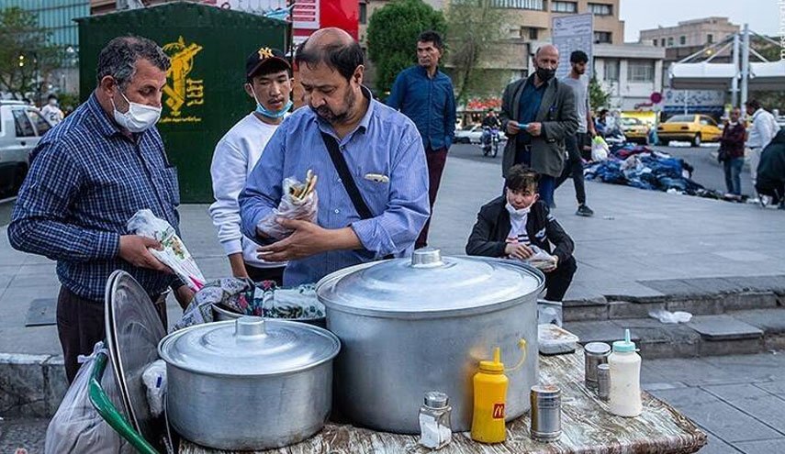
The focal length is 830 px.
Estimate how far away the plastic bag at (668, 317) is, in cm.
648.0
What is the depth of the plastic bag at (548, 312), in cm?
356.8
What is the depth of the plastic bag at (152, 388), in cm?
211.7
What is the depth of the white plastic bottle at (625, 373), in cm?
219.9
